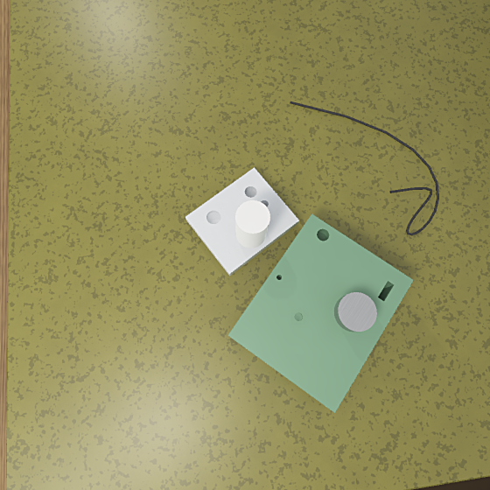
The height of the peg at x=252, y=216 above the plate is 66 millimeters.
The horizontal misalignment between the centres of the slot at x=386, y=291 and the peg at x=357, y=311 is 46 millimeters.
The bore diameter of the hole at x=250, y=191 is 16 millimeters.
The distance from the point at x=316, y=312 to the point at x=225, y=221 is 156 millimeters.
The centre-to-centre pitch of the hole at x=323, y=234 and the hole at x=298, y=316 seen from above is 99 millimeters.
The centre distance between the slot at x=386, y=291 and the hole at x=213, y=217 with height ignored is 218 millimeters.
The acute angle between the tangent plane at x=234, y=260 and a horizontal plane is 0°.
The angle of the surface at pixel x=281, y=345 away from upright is 90°.
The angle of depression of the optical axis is 76°.
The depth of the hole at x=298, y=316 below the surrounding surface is 4 millimeters.
